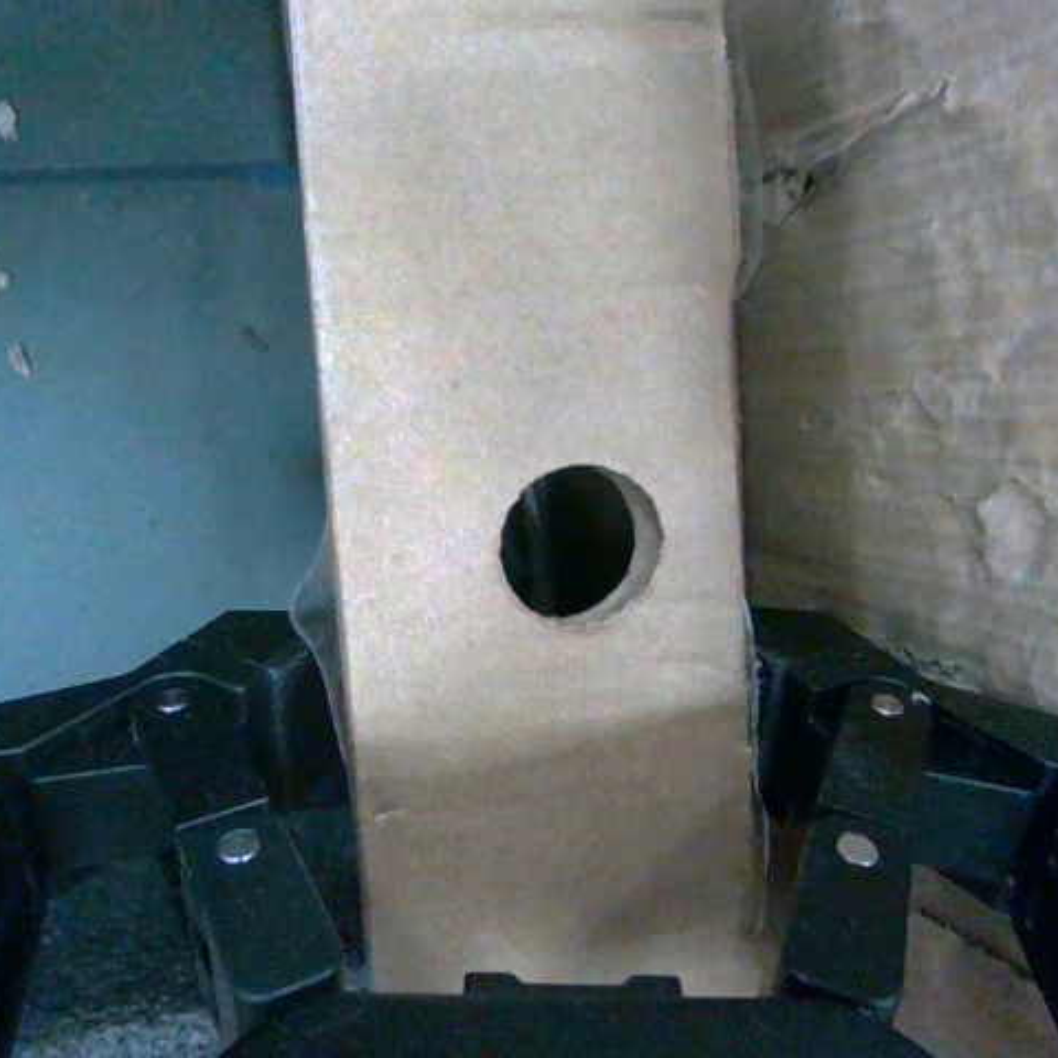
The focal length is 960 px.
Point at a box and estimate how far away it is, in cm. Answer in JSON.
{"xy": [532, 333], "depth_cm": 11.4}
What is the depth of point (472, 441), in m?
0.11
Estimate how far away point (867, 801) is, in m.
0.10
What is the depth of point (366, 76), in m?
0.11
